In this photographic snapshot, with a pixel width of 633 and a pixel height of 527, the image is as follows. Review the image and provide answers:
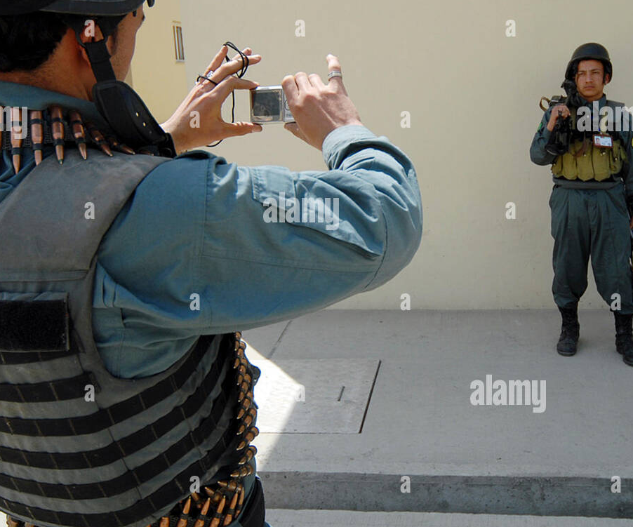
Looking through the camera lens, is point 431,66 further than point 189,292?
Yes

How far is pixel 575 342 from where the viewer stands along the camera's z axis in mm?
5028

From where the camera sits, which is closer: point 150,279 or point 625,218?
point 150,279

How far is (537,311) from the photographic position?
5.77m

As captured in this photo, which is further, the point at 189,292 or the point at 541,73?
the point at 541,73

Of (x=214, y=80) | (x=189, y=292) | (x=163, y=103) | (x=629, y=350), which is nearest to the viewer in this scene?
(x=189, y=292)

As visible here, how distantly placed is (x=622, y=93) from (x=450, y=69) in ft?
3.73

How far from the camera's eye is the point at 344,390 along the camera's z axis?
4628 millimetres

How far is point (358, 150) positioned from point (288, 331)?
4452mm

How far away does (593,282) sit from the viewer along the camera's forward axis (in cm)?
572

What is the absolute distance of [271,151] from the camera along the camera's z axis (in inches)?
233

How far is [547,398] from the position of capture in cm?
439

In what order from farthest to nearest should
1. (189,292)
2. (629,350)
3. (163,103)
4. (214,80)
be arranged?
(163,103) > (629,350) > (214,80) > (189,292)

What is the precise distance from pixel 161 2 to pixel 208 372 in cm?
1448

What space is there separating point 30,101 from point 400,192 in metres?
0.59

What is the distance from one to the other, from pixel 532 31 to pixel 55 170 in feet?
15.8

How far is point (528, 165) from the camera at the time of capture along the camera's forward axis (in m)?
5.62

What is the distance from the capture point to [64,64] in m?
1.29

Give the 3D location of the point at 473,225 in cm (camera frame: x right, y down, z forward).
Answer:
(110, -27, 577)

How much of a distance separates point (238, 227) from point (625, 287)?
414 centimetres

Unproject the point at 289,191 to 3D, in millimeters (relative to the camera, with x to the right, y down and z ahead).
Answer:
(-39, -104, 1172)

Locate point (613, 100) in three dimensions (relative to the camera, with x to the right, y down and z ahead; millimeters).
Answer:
(1862, -1021, 5154)

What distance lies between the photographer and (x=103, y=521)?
53.5 inches
